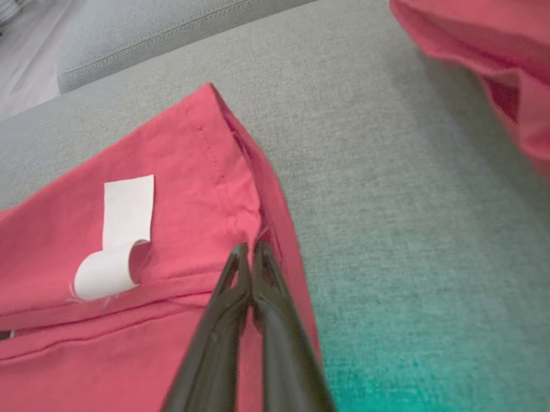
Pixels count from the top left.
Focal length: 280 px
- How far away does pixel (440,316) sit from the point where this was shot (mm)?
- It's roughly 97 millimeters from the lens.
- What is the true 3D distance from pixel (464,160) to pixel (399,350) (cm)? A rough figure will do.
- I get 8 centimeters.
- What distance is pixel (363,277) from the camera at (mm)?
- Estimated at 108 millimeters.
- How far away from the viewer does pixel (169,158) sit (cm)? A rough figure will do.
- 13 centimeters or so.
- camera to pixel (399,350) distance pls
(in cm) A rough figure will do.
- Estimated at 9 centimeters.
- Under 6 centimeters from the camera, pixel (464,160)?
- no
